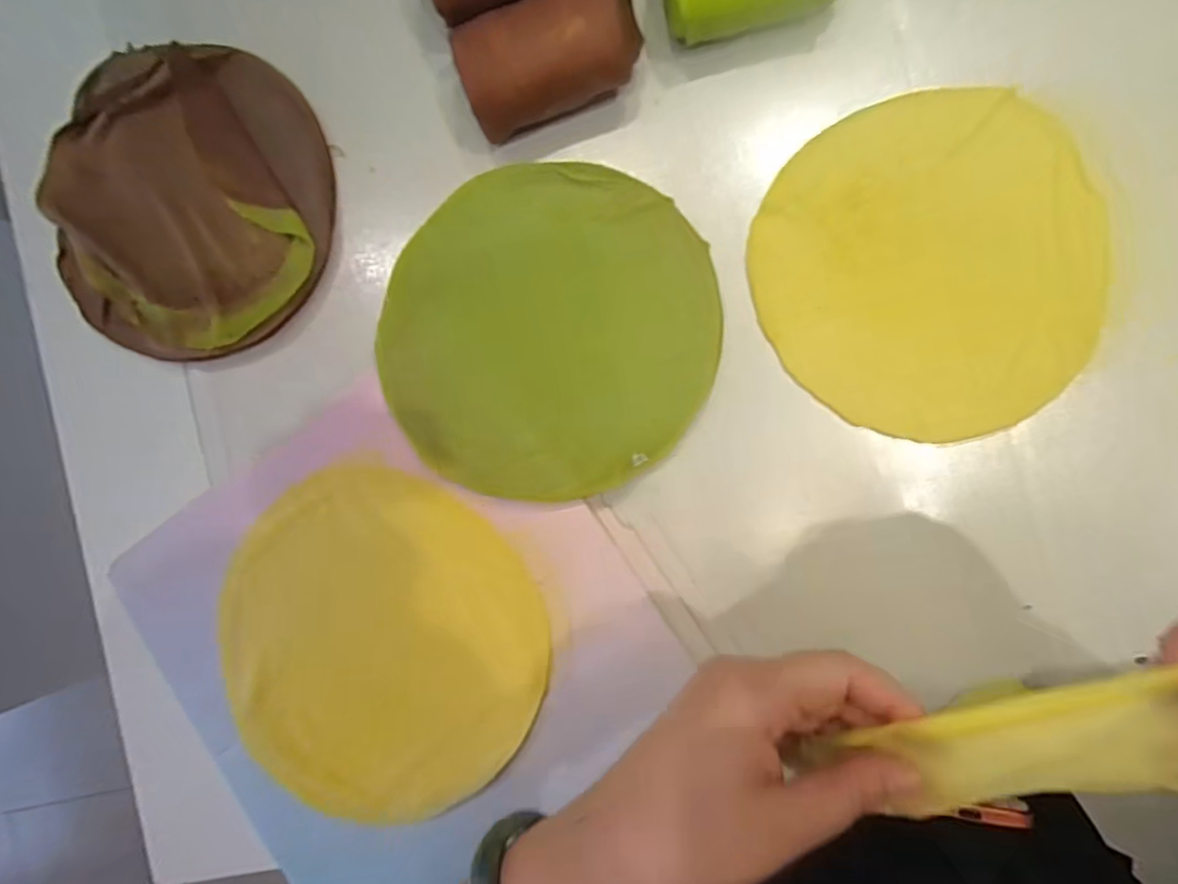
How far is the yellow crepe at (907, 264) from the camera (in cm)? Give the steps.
Endpoints: (744, 260), (1111, 260)
Actual size ≈ 21.7 cm
Size in the image = 1111 - 744 = 367 px
Focal length ≈ 590 px
Depth = focal length × actual size / size in the image = 590 × 21.7 / 367 = 34.9 cm
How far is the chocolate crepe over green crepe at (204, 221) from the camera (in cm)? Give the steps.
Endpoints: (182, 42), (182, 362)
Actual size ≈ 22.0 cm
Size in the image = 362 - 42 = 320 px
Depth = focal length × actual size / size in the image = 590 × 22.0 / 320 = 40.6 cm
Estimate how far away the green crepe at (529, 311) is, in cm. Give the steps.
Endpoints: (375, 334), (723, 334)
Actual size ≈ 21.5 cm
Size in the image = 723 - 375 = 348 px
Depth = focal length × actual size / size in the image = 590 × 21.5 / 348 = 36.5 cm
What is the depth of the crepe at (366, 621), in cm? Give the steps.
Endpoints: (375, 462), (375, 825)
Actual size ≈ 22.4 cm
Size in the image = 825 - 462 = 363 px
Depth = focal length × actual size / size in the image = 590 × 22.4 / 363 = 36.4 cm
